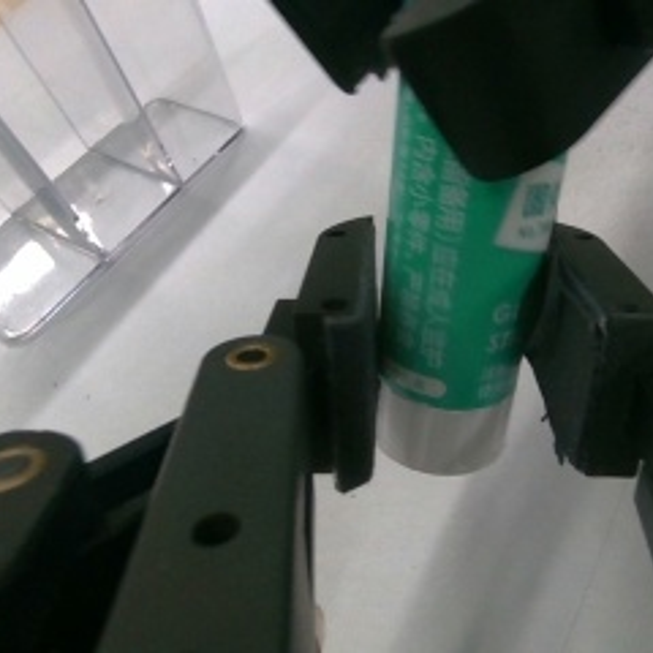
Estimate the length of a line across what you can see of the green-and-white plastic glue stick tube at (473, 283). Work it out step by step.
Actual size ≈ 2.2 cm
Opposite edges: (385, 276), (526, 288)
Size in pixels = √((526 - 385)² + (288 - 276)²) = 142 px
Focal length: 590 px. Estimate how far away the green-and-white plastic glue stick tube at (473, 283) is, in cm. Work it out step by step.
Depth = focal length × actual size / size in pixels = 590 × 2.2 / 142 = 9.1 cm
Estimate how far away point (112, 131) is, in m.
0.200
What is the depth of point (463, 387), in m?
0.095
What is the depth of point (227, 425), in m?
0.062
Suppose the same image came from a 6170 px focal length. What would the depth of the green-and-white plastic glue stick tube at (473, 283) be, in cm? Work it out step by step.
Depth = focal length × actual size / size in pixels = 6170 × 2.2 / 142 = 95.6 cm
